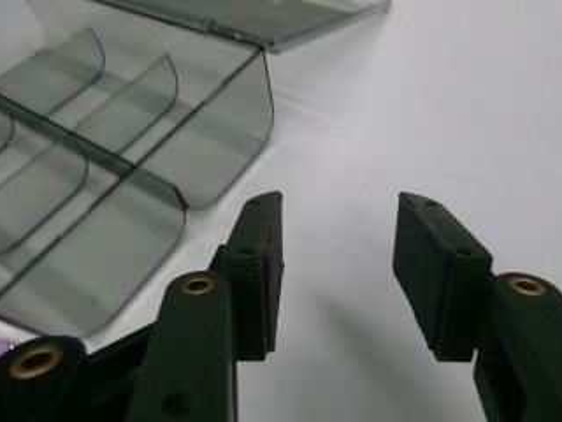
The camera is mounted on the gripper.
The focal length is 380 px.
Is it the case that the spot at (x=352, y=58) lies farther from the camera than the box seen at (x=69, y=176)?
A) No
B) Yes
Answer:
B
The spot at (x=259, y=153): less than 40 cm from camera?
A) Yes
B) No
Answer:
A
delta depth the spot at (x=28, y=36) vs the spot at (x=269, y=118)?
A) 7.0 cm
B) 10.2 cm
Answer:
A
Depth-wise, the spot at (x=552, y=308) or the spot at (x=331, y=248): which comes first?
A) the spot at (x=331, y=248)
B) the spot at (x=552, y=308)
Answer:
B
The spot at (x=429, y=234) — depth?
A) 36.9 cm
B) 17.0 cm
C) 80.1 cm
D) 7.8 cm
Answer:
D
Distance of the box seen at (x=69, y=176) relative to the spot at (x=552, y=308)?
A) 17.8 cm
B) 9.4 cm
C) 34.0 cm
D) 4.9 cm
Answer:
A
